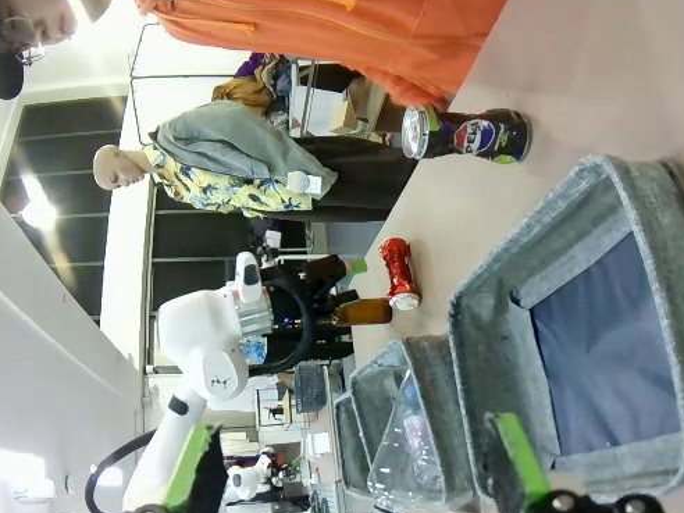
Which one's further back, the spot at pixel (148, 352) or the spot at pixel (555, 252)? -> spot at pixel (148, 352)
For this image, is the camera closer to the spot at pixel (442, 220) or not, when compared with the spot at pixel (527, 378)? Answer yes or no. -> no
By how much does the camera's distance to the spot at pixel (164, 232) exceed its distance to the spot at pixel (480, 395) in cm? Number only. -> 520
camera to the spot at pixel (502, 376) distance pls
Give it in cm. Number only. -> 50
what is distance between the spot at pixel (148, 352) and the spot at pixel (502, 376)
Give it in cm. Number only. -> 542
